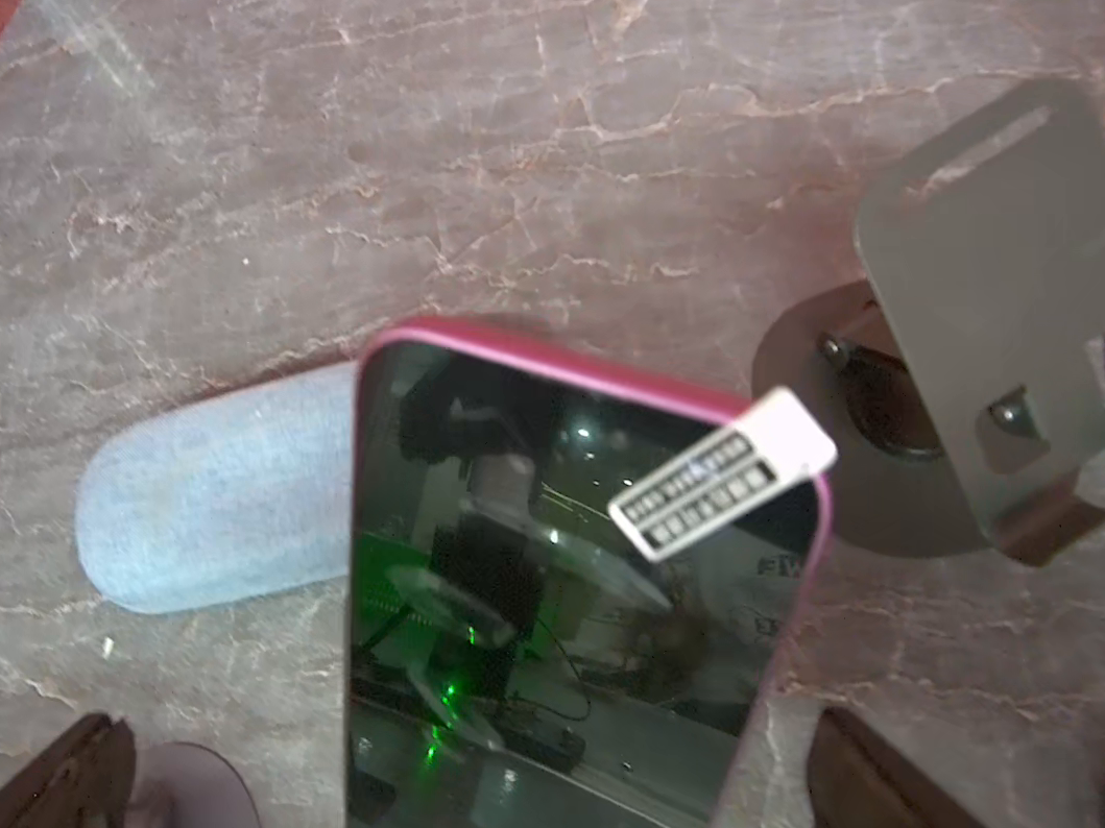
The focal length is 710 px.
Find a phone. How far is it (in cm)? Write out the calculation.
Position in the image: (558, 647)
Opposite edges: (346, 615), (740, 734)
Apparent size = √((740 − 346)² + (734 − 615)²) = 412 px
Actual size ≈ 6.9 cm
Depth = focal length × actual size ÷ apparent size = 710 × 6.9 ÷ 412 = 11.9 cm
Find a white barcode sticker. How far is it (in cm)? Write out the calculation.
Position in the image: (723, 472)
Opposite edges: (632, 541), (815, 420)
Apparent size = √((815 − 632)² + (541 − 420)²) = 219 px
Actual size ≈ 3.0 cm
Depth = focal length × actual size ÷ apparent size = 710 × 3.0 ÷ 219 = 9.7 cm
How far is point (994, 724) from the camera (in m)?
0.179
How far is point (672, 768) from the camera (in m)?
0.119
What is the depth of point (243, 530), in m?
0.224
